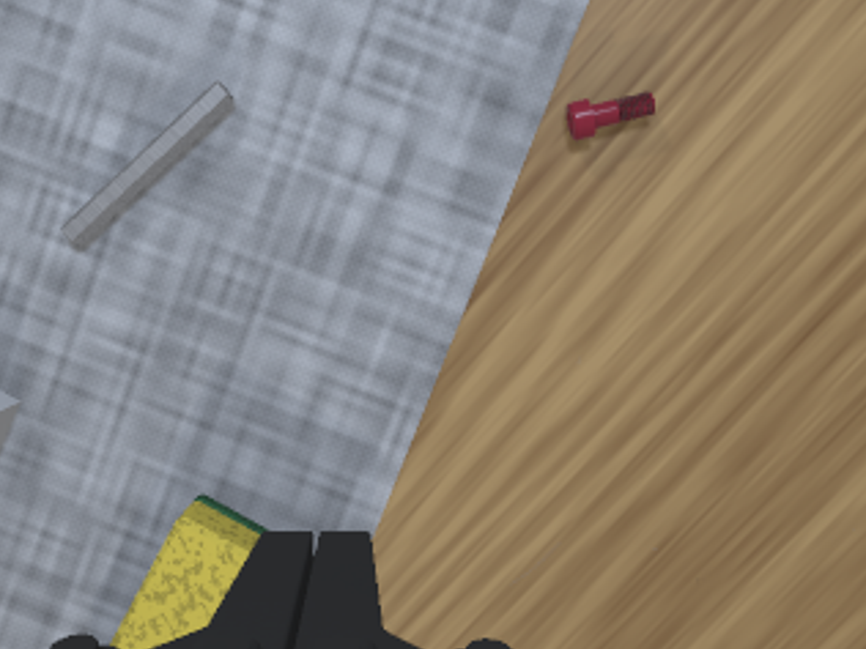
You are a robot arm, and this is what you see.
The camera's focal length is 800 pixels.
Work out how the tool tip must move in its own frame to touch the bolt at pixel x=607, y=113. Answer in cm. About 8.0 centimetres to the right, 8.5 centimetres up and 14.5 centimetres forward.
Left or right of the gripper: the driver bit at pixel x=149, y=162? Confirmed: left.
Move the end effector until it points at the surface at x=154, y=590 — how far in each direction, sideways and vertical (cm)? Adjust 6.6 centimetres to the left and 6.9 centimetres down.
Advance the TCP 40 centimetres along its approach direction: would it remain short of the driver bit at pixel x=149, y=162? No
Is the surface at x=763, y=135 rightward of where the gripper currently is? Yes
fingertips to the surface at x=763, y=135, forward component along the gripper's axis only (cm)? It's 15.2 centimetres.
